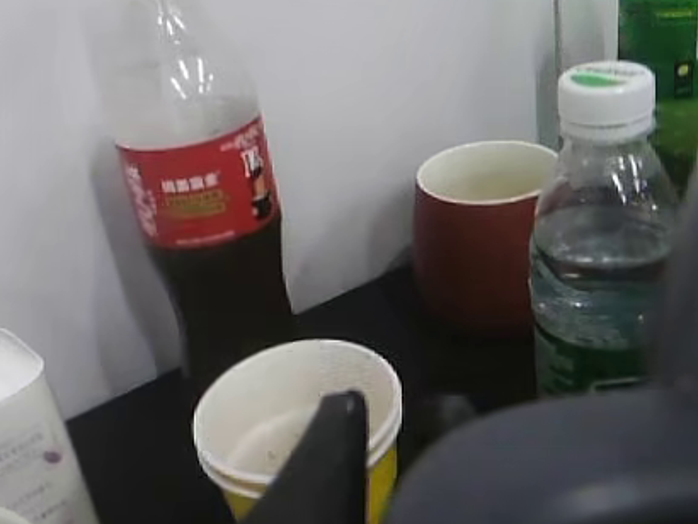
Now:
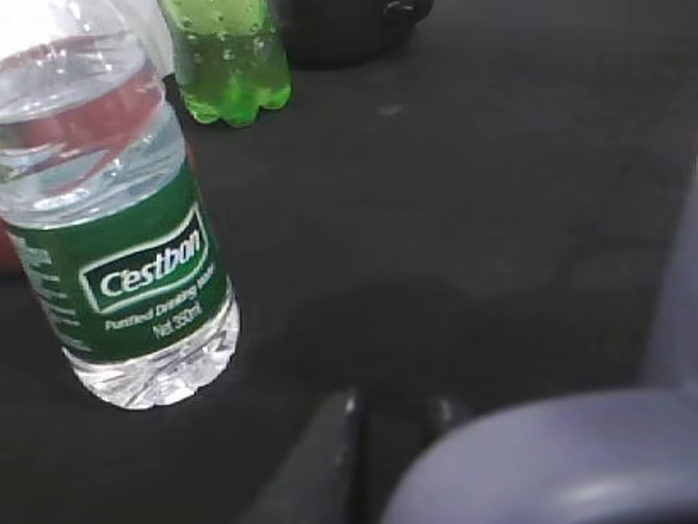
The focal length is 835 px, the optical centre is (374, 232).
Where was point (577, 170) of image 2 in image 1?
out of view
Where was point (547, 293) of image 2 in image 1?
out of view
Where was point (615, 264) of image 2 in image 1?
out of view
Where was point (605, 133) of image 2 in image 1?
out of view
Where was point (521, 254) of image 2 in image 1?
out of view
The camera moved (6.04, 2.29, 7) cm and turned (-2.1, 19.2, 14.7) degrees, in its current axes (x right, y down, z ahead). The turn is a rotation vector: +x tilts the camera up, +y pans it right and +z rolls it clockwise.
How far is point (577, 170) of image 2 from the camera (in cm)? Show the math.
Same point in image 1: out of view, so can't triangulate
Depth ≈ 34.4 cm
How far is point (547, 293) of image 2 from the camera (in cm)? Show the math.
Same point in image 1: out of view, so can't triangulate
Depth ≈ 28.1 cm
